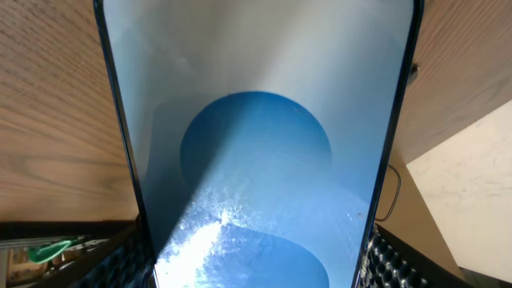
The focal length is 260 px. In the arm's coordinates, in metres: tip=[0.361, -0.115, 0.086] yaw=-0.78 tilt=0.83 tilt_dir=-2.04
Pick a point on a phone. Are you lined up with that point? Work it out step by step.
Phone: at (258, 83)
Going straight down, the gripper lands at: (255, 236)
Offset right in the picture ≈ 0.012 m
Offset up in the picture ≈ 0.044 m
Picture right, in the arm's axes = (cos(yaw), sin(yaw)) = (cos(-0.78), sin(-0.78)) = (0.711, -0.703)
Picture up, in the arm's axes = (-sin(yaw), cos(yaw)) = (0.703, 0.711)
Move = offset right × picture right + offset up × picture up = 0.012 × (0.711, -0.703) + 0.044 × (0.703, 0.711) = (0.039, 0.023) m
New position = tip + move = (0.361, -0.115) + (0.039, 0.023) = (0.400, -0.092) m
Distance to move = √(0.039² + 0.023²) = 0.045 m
Lined up (within 0.02 m)? 0.045 ≥ 0.02, so no
